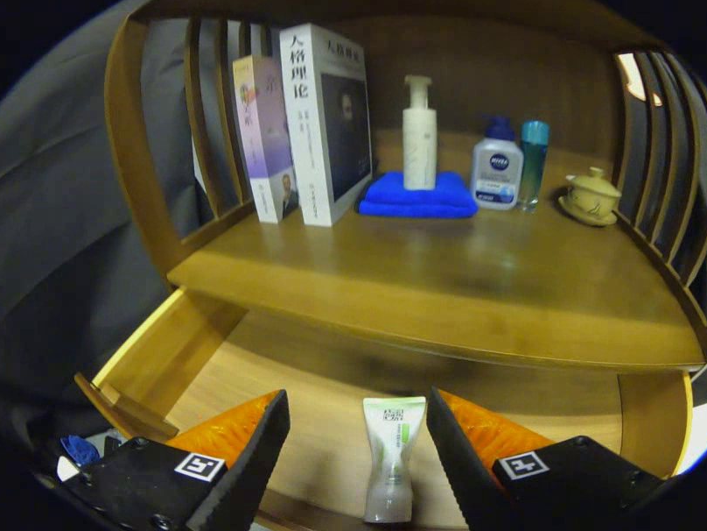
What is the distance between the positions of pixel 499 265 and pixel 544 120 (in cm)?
31.2

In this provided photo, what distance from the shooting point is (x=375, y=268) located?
0.778 feet

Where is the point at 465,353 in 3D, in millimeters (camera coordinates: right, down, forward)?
(69, 61, 158)

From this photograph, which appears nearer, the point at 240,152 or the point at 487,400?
the point at 487,400

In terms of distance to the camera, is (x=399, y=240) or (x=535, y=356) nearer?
(x=535, y=356)

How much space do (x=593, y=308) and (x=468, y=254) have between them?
127 millimetres

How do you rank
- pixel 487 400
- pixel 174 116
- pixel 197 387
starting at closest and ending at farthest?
pixel 487 400 → pixel 197 387 → pixel 174 116

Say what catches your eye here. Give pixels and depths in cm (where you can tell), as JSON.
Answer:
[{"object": "desk", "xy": [461, 285], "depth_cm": 20.9}, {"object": "lidded cup", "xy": [591, 194], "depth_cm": 25.6}, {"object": "drawer", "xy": [164, 368], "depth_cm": 23.4}, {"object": "tube", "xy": [391, 460]}, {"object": "blue cloth", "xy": [417, 194], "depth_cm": 31.5}, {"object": "pump bottle", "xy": [419, 131], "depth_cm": 31.2}]

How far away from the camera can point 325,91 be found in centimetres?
23.8

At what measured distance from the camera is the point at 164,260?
0.257 m

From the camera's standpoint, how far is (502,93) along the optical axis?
1.013ft

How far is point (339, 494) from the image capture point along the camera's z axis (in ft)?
0.536

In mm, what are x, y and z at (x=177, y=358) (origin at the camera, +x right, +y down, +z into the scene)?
(-193, 111, 253)

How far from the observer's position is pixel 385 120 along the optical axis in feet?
1.332

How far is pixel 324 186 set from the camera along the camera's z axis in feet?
0.941

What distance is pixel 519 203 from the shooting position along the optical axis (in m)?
0.329

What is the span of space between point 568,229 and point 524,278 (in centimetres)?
15.7

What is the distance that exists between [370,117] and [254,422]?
47.4cm
